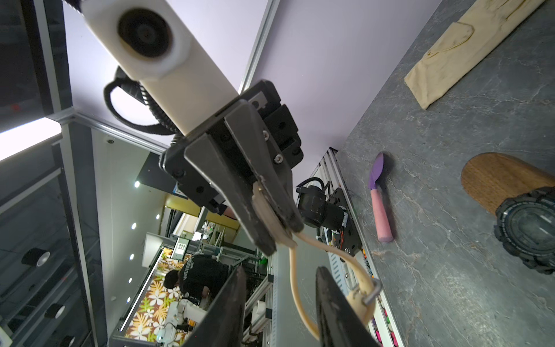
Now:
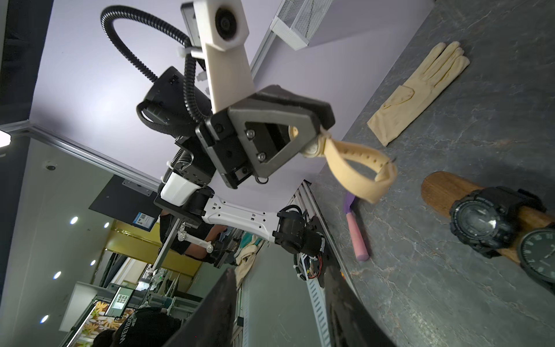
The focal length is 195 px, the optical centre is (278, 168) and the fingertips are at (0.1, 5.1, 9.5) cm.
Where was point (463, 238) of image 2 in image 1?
[510, 249]
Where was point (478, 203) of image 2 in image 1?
[543, 207]
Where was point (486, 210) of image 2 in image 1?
[553, 218]
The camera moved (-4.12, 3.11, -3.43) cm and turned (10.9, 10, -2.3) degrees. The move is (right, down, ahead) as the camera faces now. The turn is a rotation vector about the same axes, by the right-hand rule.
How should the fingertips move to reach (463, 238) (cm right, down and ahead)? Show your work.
Match in image 1: (510, 249)
Lens distortion: small
Corrected for the turn = (510, 249) rotated by (-10.9, -10, 2.3) degrees = (454, 286)
Disparity in y = 286 - 238 = 48 px
Pixels from centre = 286 - 168 = 118 px
Depth = (focal length × move down - pixels from centre × move ahead) / disparity = (195 × 3.11 - 118 × (-3.43)) / 48 = (606.45 - (-404.74)) / 48 = 1011.19 / 48 = 21.1 cm
Right of the camera ≈ 20.1 cm
Down from the camera ≈ 7.1 cm
Offset = (right, down, depth) - fingertips = (20.1, 7.1, 21.1) - (0.1, 5.1, 9.5) = (20.0, 2.0, 11.6) cm
Between the fingers? no
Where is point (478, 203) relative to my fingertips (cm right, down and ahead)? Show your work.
Match in image 1: (543, 207)
Lens distortion: small
Corrected for the turn = (543, 207) rotated by (-10.9, -10, 2.3) degrees = (473, 245)
Disparity in y = 245 - 203 = 42 px
Pixels from centre = 245 - 168 = 77 px
Depth = (focal length × move down - pixels from centre × move ahead) / disparity = (195 × 3.11 - 77 × (-3.43)) / 42 = (606.45 - (-264.11)) / 42 = 870.56 / 42 = 20.7 cm
Right of the camera ≈ 21.3 cm
Down from the camera ≈ 3.5 cm
Offset = (right, down, depth) - fingertips = (21.3, 3.5, 20.7) - (0.1, 5.1, 9.5) = (21.2, -1.6, 11.2) cm
Between the fingers? no
